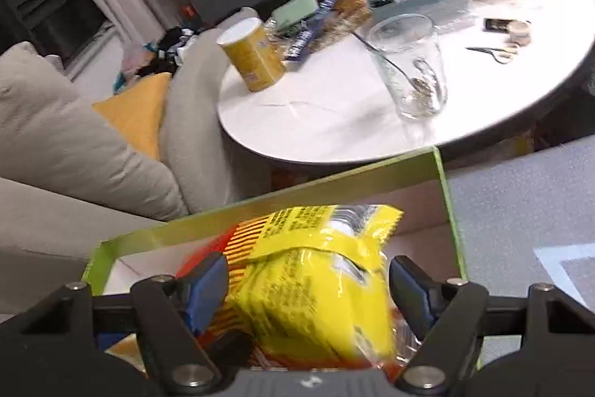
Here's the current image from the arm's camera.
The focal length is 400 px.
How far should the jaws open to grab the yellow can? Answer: The yellow can is approximately 75 mm in width.
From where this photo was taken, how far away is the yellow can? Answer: The estimated depth of the yellow can from the camera is 666 mm.
